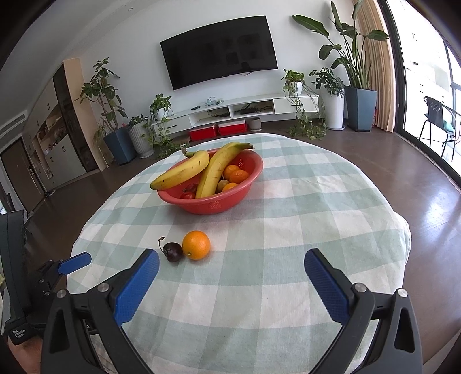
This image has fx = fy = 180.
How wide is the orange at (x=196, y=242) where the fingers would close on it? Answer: around 3.7 centimetres
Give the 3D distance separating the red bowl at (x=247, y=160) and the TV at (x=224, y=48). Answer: around 209.8 centimetres
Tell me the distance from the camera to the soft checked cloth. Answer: around 16.8 centimetres
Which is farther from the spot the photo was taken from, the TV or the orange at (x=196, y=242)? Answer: the TV
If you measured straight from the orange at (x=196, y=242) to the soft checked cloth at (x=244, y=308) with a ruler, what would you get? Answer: around 10.3 centimetres
